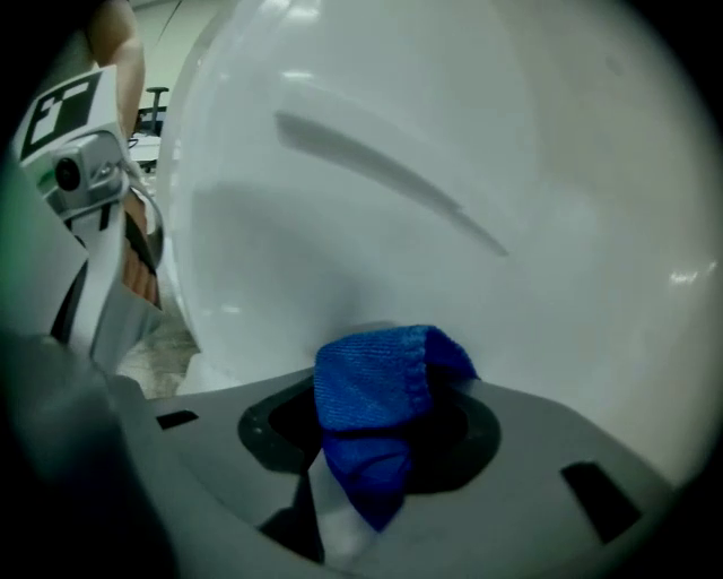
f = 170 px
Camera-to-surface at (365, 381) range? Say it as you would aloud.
seventy-two millimetres

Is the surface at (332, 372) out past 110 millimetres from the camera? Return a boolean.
false

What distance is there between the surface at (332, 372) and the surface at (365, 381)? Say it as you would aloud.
seventeen millimetres

